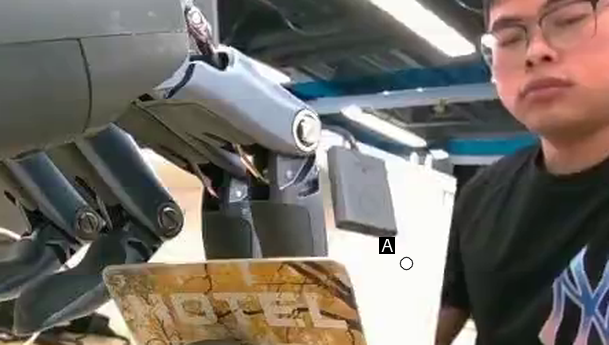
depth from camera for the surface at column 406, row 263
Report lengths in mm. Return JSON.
{"estimate_mm": 571}
